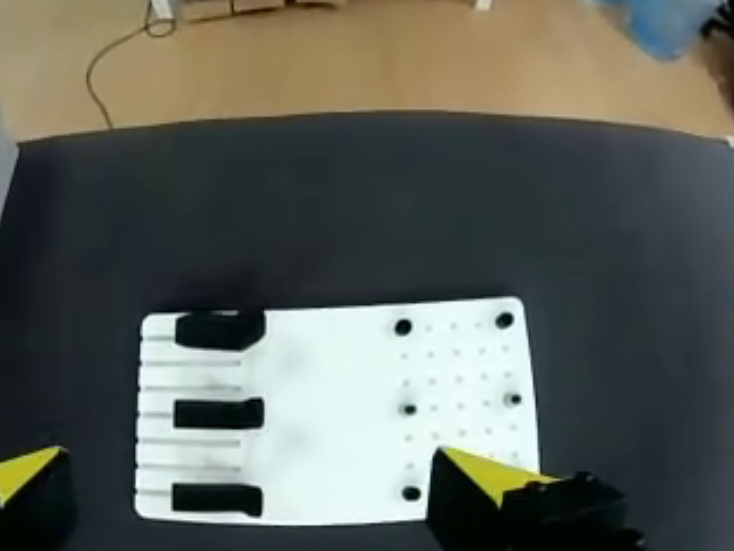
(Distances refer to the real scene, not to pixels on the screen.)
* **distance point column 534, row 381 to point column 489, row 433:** 6 centimeters.
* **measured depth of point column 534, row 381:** 36 centimeters.
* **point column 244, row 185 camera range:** 41 centimeters.
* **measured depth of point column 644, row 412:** 36 centimeters.
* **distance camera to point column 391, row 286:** 38 centimeters.
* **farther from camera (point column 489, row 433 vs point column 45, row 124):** Point column 45, row 124.
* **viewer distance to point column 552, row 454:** 34 centimeters.
